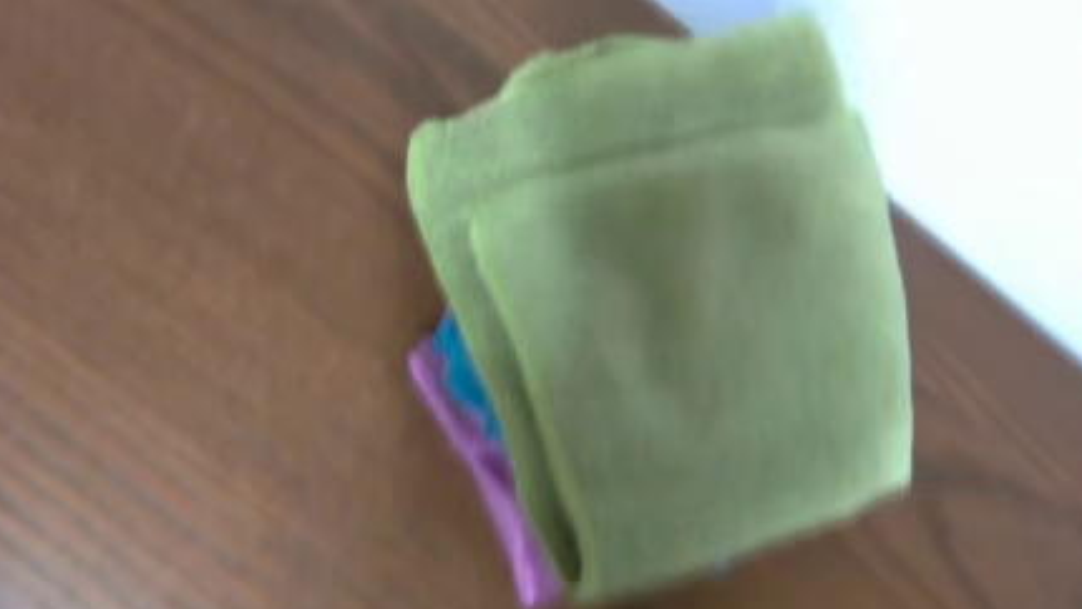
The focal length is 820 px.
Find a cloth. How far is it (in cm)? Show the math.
Location: (647, 200)
Edges: (593, 44), (771, 544)
Size in the image = √((771 − 593)² + (544 − 44)²) = 531 px
True size ≈ 16.9 cm
Distance from the camera = focal length × true size / size in the image = 820 × 16.9 / 531 = 26.1 cm
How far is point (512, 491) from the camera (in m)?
0.288
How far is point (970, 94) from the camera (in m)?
0.332
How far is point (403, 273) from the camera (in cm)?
31.5
